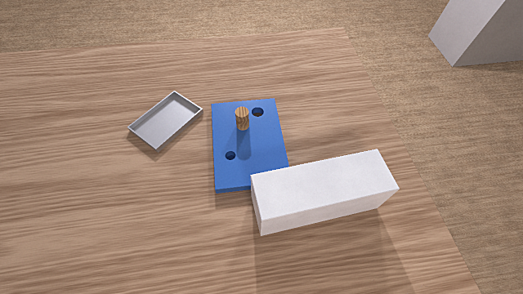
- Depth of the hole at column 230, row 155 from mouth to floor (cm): 1.2
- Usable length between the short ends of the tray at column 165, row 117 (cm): 9.3
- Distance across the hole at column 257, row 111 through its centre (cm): 2.0
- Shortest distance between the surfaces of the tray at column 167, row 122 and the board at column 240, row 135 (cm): 1.4
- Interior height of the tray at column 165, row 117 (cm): 0.8
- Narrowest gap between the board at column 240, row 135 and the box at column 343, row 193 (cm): 0.4
